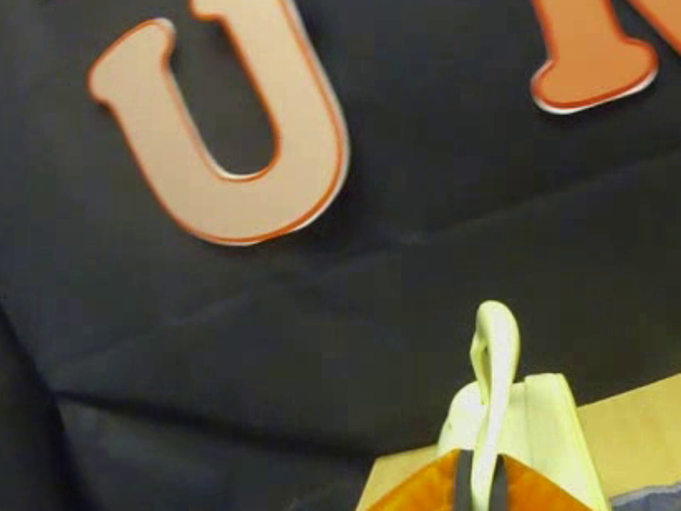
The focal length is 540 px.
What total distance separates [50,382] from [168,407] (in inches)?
8.67

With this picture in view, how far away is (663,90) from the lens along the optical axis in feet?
1.530

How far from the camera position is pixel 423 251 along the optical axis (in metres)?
0.603

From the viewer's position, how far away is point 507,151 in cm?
52.9

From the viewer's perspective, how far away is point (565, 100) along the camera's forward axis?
0.479 meters

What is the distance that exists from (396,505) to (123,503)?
2.806 feet

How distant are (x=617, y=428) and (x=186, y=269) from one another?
2.031ft

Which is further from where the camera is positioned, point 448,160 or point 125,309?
point 125,309

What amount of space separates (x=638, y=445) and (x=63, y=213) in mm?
862

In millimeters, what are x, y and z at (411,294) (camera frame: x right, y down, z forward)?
(85, 53, 632)

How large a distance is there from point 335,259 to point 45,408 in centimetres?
57.5

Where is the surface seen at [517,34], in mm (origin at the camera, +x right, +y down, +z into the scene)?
(166, -254, 466)

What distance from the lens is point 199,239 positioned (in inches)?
26.71

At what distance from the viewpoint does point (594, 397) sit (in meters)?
0.648

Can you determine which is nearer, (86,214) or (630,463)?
(630,463)

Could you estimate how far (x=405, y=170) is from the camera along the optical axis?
0.567 metres

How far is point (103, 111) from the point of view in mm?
639

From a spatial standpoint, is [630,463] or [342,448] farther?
[342,448]

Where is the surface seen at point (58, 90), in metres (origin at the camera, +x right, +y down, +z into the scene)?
(-0.423, -0.254, 0.656)

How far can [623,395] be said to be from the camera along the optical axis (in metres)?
0.640

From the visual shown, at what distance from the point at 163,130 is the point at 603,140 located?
0.519 meters
